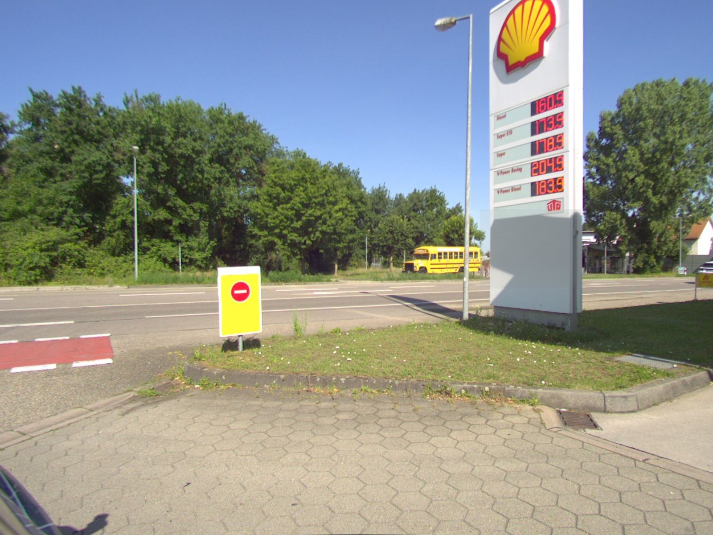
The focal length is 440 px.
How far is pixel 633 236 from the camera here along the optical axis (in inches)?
2380

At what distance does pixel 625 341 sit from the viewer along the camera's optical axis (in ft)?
25.3

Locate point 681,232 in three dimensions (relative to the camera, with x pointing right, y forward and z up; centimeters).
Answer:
(4265, 5788, 439)

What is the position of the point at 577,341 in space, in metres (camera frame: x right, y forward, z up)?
(3.92, 7.84, -1.28)

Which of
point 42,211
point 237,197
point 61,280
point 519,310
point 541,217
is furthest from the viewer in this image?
point 237,197

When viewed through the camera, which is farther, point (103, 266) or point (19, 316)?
point (103, 266)

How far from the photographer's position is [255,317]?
678cm

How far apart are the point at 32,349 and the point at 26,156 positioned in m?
34.0

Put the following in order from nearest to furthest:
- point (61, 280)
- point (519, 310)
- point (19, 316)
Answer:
point (519, 310) → point (19, 316) → point (61, 280)

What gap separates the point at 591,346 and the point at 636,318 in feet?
14.7

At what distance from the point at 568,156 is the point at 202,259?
32.7m

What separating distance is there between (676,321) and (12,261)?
31.4 meters

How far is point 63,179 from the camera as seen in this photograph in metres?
34.6

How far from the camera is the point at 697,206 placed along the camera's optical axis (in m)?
56.5

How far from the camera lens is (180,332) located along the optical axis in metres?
9.09

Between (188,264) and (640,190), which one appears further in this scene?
(640,190)

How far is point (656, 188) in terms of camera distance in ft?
189

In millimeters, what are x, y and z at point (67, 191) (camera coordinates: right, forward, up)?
(-21085, 32682, 5351)

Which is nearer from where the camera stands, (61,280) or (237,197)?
(61,280)

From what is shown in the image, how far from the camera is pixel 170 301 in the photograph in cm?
1480

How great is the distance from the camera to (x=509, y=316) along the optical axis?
30.3 ft

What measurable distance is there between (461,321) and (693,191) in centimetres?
6168

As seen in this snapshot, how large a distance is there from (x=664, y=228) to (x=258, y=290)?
66.3m
